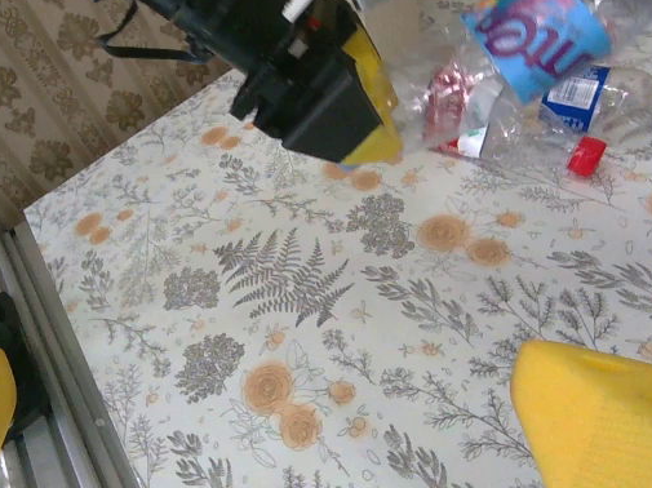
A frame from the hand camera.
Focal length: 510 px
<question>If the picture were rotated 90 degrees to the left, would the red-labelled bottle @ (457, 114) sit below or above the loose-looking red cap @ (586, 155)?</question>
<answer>below</answer>
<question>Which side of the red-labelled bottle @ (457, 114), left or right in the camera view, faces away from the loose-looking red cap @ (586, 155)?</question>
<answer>left</answer>
